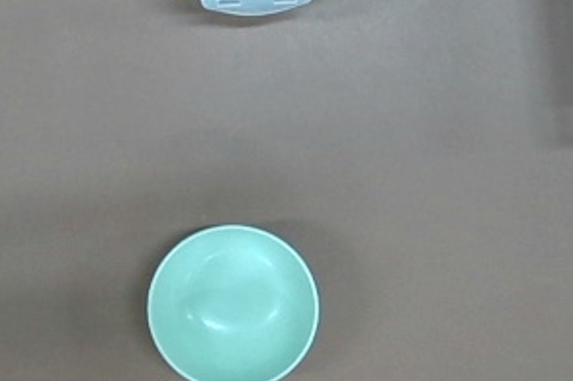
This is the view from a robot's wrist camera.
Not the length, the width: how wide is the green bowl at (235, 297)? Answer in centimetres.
13.5 cm
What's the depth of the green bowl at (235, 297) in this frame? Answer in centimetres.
Estimated at 63.6 cm.
